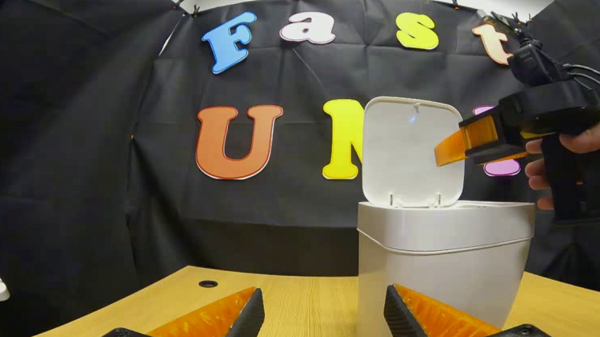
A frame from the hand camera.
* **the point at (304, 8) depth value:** 93.3 cm
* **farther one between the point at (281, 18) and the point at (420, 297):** the point at (281, 18)
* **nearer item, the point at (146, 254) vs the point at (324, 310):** the point at (324, 310)
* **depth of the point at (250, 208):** 76.9 cm
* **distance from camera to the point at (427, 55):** 84.8 cm
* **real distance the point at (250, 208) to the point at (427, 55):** 92.9 cm
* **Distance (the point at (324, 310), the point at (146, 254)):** 68.0 cm
